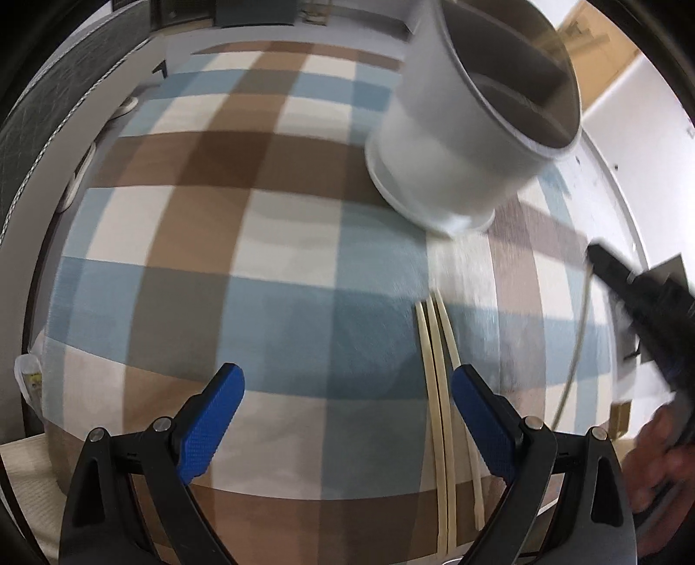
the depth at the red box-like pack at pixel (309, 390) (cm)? Not in the image.
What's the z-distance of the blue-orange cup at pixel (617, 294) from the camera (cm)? Not in the image.
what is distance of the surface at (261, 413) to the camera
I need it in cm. 13.1 centimeters.
